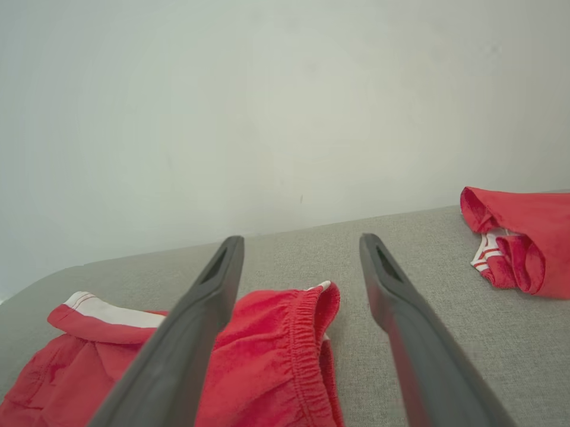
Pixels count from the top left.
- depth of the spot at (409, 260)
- 31.5 cm
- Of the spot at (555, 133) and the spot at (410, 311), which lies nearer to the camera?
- the spot at (410, 311)
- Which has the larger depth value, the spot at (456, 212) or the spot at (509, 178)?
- the spot at (509, 178)
